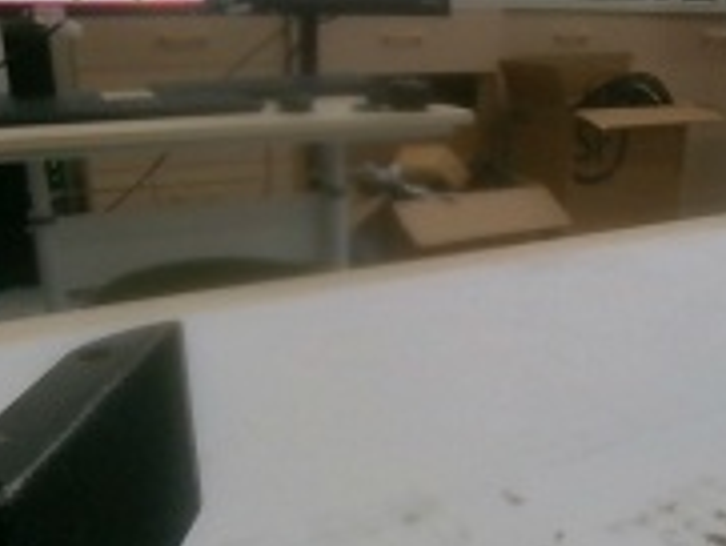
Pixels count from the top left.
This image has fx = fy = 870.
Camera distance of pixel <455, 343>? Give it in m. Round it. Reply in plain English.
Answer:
It's 0.4 m away.
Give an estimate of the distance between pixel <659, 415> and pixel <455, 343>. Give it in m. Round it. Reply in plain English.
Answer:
0.1 m
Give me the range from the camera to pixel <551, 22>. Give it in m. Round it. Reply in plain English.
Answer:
Depth: 2.9 m.
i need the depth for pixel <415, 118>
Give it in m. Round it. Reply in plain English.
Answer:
1.5 m from the camera.
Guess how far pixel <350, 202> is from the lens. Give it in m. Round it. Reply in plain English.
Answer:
Roughly 2.5 m from the viewpoint.
